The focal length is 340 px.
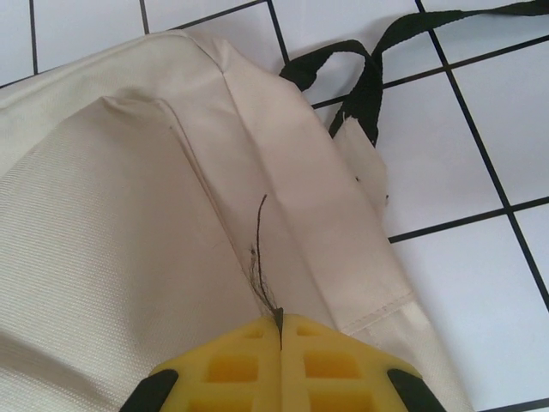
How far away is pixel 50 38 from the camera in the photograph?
28.4cm

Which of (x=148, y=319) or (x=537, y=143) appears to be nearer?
(x=148, y=319)

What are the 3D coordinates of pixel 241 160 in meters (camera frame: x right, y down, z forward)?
(-0.021, -0.032, 0.220)

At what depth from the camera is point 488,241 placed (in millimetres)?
195

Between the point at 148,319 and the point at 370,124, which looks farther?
the point at 370,124

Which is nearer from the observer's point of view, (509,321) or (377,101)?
(509,321)

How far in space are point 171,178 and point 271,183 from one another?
61 millimetres

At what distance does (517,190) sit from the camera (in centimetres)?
19.9

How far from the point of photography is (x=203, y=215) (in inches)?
8.01

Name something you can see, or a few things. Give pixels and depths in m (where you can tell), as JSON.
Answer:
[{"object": "tiles", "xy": [464, 154], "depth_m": 0.209}, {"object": "bag", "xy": [129, 214], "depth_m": 0.174}, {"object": "thin dark thread", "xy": [257, 249]}]

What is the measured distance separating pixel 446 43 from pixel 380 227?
0.448ft

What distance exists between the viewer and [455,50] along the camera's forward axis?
0.738ft

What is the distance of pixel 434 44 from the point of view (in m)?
0.228

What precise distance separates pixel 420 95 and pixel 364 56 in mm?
45

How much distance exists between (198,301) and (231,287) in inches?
0.85

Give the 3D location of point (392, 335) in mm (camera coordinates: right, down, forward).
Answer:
(66, 70, 189)

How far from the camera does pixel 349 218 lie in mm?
203

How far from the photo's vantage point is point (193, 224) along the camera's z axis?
19.6 centimetres
